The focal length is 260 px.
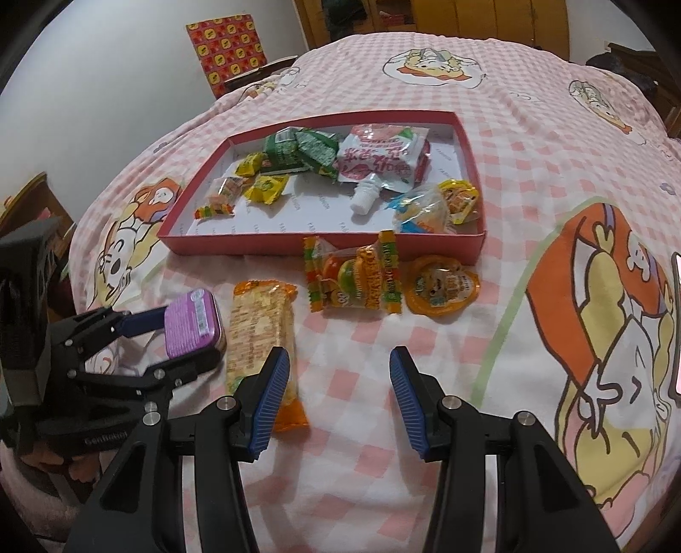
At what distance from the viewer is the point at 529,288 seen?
0.452 feet

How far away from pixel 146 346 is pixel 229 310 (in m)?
0.092

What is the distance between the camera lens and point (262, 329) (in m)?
0.148

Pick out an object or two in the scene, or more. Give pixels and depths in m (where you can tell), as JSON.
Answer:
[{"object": "tin", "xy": [193, 324], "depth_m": 0.166}, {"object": "cracker pack", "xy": [260, 340], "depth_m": 0.144}, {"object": "burger gummy pack", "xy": [358, 277], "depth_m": 0.149}, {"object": "orange jelly cup", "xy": [443, 286], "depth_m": 0.147}, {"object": "red patterned poster", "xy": [230, 55]}, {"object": "red tray", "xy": [426, 246], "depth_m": 0.149}]

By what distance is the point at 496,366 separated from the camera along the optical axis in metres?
0.124

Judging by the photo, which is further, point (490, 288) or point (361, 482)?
point (490, 288)

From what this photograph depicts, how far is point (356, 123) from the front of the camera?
0.248 metres

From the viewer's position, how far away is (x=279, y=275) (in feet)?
0.626

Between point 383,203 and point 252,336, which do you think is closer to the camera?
point 252,336

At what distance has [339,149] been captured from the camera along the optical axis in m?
0.207

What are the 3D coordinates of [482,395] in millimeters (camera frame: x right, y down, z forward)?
(77, 59, 118)

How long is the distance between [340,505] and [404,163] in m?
0.228

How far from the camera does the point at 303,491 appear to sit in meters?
0.106

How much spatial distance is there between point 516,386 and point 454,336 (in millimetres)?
49

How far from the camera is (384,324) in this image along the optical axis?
0.513 feet

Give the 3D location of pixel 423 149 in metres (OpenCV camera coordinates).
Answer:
(0.069, -0.115, 0.190)

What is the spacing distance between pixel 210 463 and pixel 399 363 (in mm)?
79
